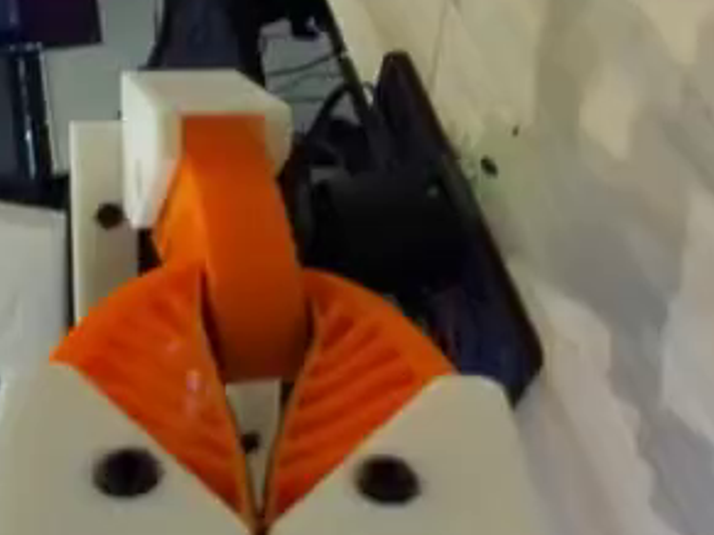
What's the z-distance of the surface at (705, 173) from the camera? around 0.294 m
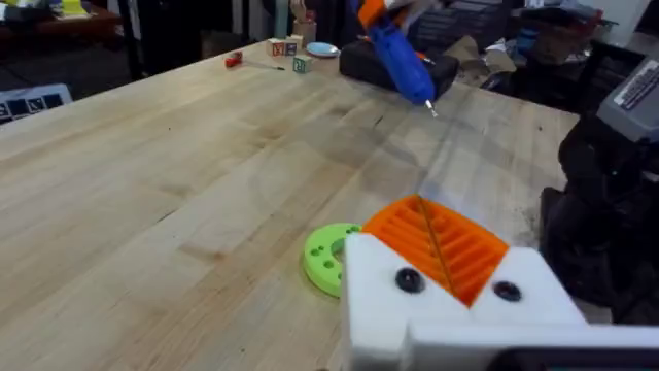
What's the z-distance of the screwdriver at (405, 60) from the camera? around 0.490 m
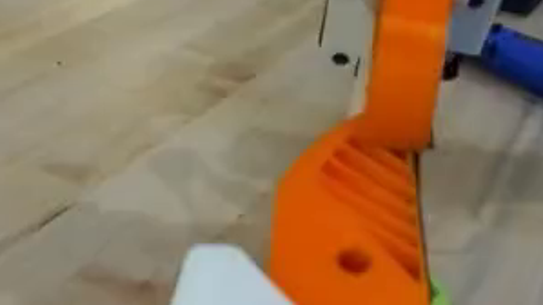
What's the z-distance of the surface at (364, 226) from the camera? around 0.160 m
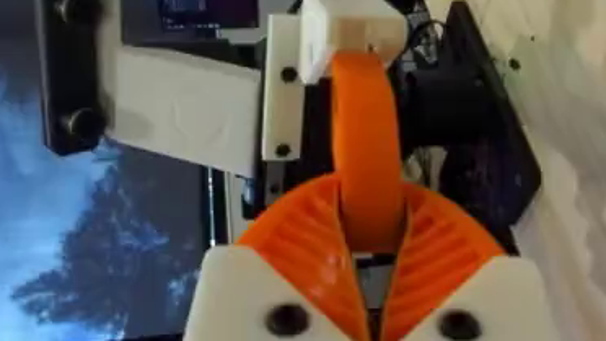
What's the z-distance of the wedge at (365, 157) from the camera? around 0.179 m
